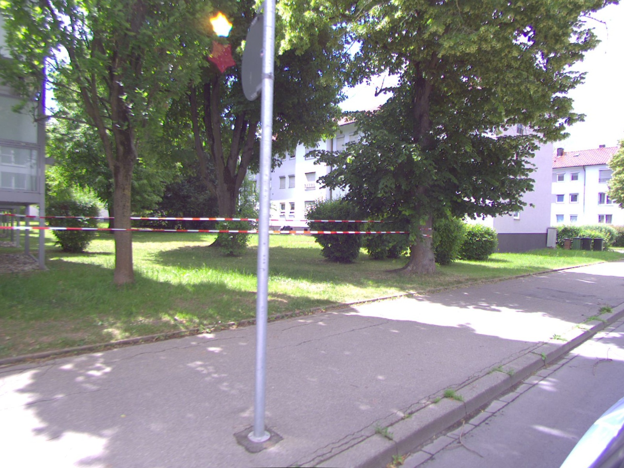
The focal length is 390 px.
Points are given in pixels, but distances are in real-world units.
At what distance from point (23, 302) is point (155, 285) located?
1.89 metres

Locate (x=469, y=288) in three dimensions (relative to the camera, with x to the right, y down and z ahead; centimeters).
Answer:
(367, 121, 918)

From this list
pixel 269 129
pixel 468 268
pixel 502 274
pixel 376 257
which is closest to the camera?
pixel 269 129

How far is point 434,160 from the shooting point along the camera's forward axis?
9067 mm

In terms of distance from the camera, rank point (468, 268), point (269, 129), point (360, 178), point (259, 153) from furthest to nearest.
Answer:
point (259, 153)
point (468, 268)
point (360, 178)
point (269, 129)

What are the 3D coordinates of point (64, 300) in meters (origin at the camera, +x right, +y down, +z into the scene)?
(-3.50, 0.91, 5.38)

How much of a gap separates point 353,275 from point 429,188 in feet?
10.1

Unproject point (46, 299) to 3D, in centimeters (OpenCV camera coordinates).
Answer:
(-363, 86, 516)

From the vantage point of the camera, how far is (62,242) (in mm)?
12628

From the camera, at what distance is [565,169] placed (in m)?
50.6

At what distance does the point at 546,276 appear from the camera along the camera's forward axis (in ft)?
39.5

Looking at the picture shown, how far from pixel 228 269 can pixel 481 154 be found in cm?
722

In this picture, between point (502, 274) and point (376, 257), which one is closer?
point (502, 274)

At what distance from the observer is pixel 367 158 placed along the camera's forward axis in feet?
31.9

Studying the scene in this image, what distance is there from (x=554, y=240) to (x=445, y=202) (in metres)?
21.9

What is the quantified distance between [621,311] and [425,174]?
454cm

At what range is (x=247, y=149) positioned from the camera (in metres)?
16.4

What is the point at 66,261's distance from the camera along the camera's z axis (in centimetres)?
983

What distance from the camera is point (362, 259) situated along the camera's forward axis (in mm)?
15716

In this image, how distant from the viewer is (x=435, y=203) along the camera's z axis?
10.2m

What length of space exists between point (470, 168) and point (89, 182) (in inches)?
770

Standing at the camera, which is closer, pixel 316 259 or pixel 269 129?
pixel 269 129

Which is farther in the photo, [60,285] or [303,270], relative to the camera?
[303,270]
